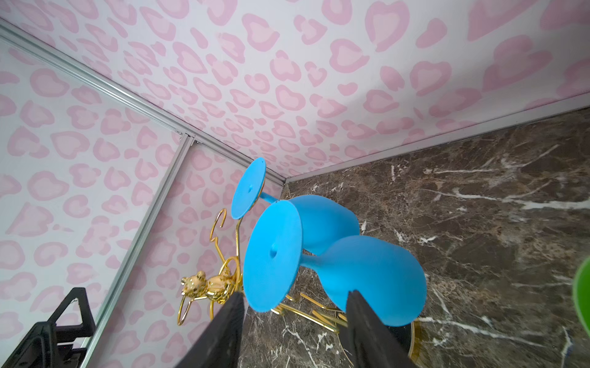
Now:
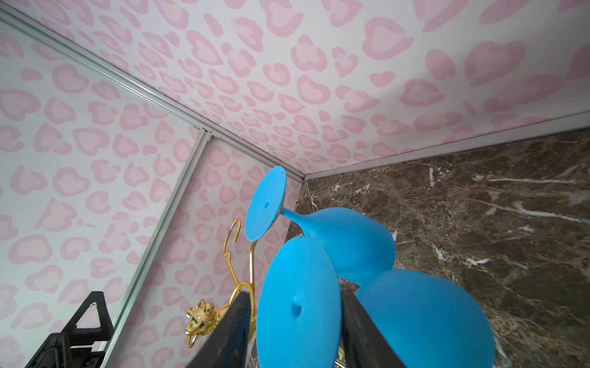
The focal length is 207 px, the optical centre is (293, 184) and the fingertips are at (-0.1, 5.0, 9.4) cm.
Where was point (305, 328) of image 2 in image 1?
[278, 265]
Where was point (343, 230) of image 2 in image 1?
[316, 211]
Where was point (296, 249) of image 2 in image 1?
[276, 210]
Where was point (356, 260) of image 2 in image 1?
[327, 236]
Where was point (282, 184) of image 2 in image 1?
[262, 171]
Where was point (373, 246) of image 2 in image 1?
[339, 222]
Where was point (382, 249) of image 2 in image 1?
[346, 224]
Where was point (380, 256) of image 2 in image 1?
[344, 230]
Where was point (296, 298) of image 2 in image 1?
[273, 245]
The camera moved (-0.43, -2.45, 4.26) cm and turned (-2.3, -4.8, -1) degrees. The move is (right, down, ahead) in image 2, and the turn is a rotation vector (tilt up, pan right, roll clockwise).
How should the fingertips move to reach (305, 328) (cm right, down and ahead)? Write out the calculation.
In image 1: (278, 265)
Lens distortion: small
With the camera's turn undone = (278, 265) rotated by (2.3, 4.8, 1) degrees = (294, 255)
Shift in y = 255 − 328 = -73 px
Pixels from centre = 255 − 184 = 71 px
Depth = (focal length × move down − pixels from centre × move ahead) ÷ shift = (207 × (-2.45) − 71 × 4.26) ÷ (-73) = (-507.15 − 302.46) ÷ (-73) = -809.61 ÷ (-73) = 11.1 cm
Right of the camera ≈ 0.7 cm
Down from the camera ≈ 7.2 cm
From the fingertips = (right, down, depth) − fingertips = (0.7, 7.2, 11.1) − (-0.1, 5.0, 9.4) = (0.8, 2.2, 1.7) cm
Is that point where the fingertips would close? no
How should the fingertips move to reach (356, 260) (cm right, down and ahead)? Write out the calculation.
In image 1: (327, 236)
Lens distortion: small
With the camera's turn undone = (327, 236) rotated by (2.3, 4.8, 1) degrees = (344, 229)
Shift in y = 229 − 260 = -31 px
Pixels from centre = 229 − 184 = 45 px
Depth = (focal length × move down − pixels from centre × move ahead) ÷ shift = (207 × (-2.45) − 45 × 4.26) ÷ (-31) = (-507.15 − 191.7) ÷ (-31) = -698.85 ÷ (-31) = 22.5 cm
Right of the camera ≈ 6.9 cm
Down from the camera ≈ 7.7 cm
From the fingertips = (right, down, depth) − fingertips = (6.9, 7.7, 22.5) − (-0.1, 5.0, 9.4) = (7.0, 2.7, 13.1) cm
Is that point where the fingertips would close? no
